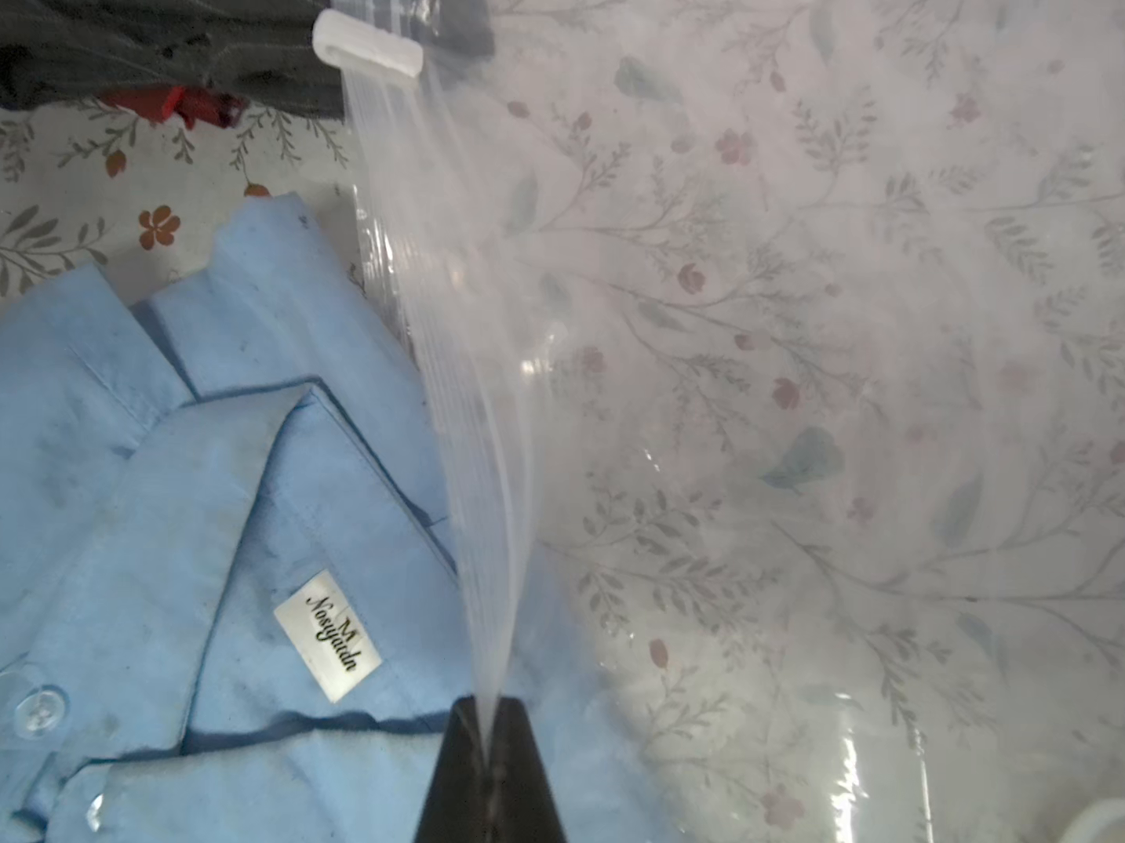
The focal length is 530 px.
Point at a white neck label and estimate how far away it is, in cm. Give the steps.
Location: (324, 629)
Endpoints: (299, 589), (358, 682)
Apparent span = √((358 - 299)² + (682 - 589)²) = 110 px
True span ≈ 3.1 cm
Distance = focal length × true span / apparent span = 530 × 3.1 / 110 = 14.9 cm
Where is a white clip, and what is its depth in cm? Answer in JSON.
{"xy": [350, 44], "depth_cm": 17.3}
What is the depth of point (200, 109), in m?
0.204
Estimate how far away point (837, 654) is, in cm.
19.4
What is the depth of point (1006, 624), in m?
0.198
